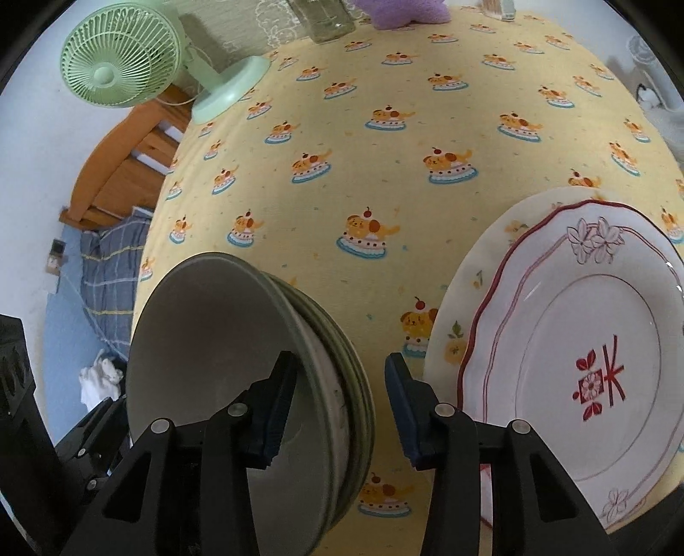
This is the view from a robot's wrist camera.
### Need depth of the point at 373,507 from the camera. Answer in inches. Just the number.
5.2

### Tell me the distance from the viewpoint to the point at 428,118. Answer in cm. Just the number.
17.7

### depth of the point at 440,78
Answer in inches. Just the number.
7.1

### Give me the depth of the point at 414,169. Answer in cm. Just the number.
17.3

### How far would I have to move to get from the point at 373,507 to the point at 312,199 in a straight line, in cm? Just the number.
23.2

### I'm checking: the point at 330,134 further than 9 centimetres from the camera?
Yes

